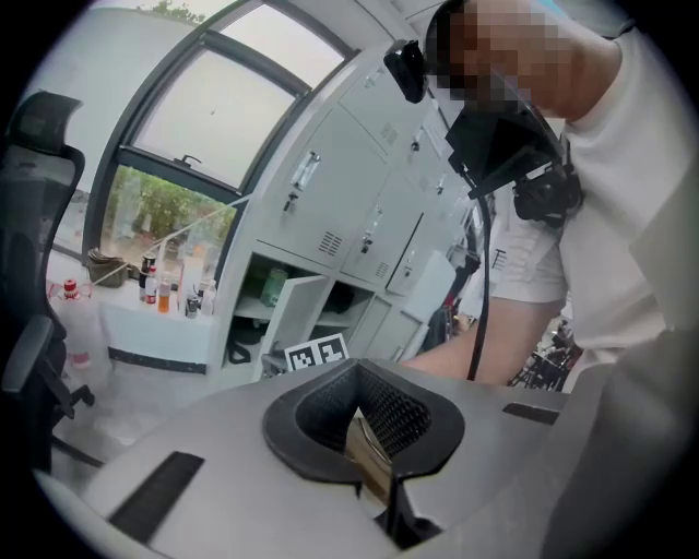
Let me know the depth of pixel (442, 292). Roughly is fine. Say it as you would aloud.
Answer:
One hundred twenty-one centimetres.
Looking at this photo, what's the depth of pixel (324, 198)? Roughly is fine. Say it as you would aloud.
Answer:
Forty-five centimetres.
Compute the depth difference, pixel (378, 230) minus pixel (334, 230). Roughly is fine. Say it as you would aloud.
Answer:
Eleven centimetres.
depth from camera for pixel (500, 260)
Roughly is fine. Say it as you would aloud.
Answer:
Four hundred fifty-three centimetres.
